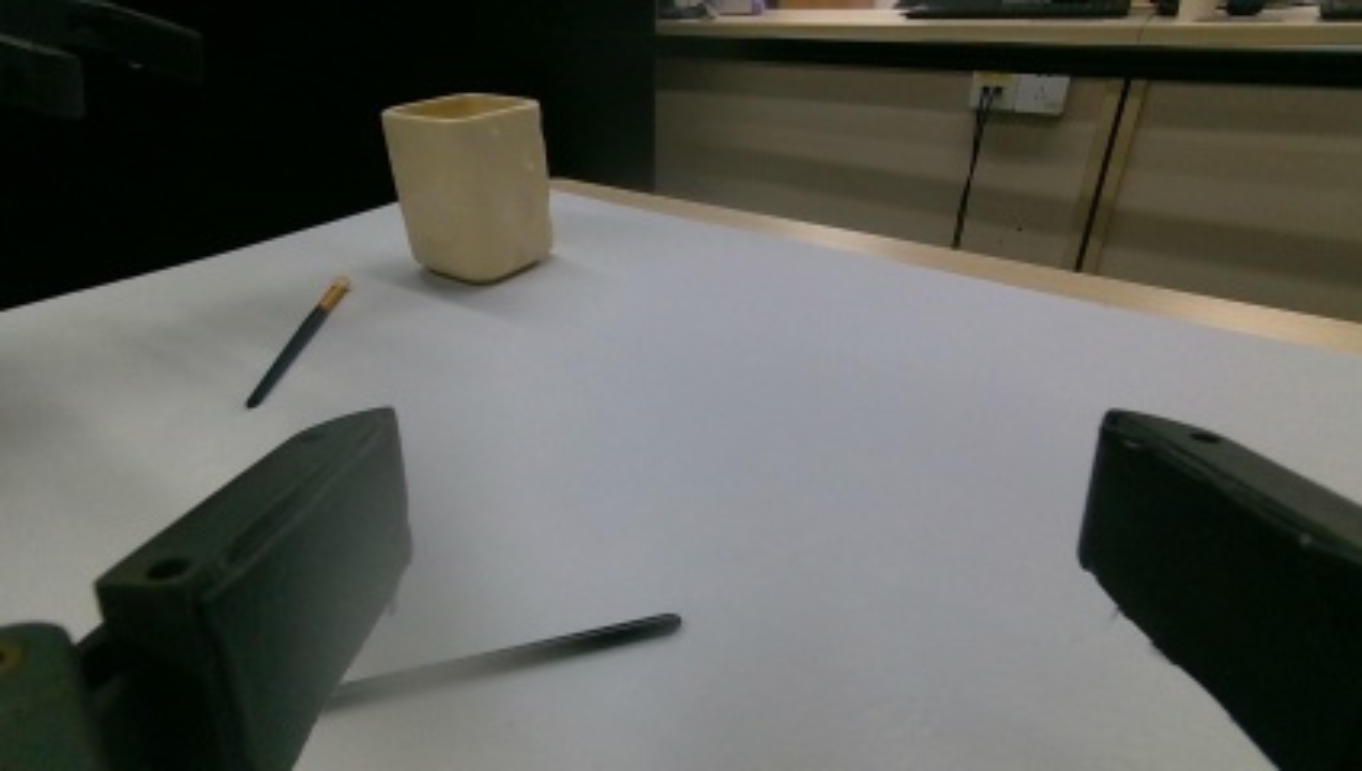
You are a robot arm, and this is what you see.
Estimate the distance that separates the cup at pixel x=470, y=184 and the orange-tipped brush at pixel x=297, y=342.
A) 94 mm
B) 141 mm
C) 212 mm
B)
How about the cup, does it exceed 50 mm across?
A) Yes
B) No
A)
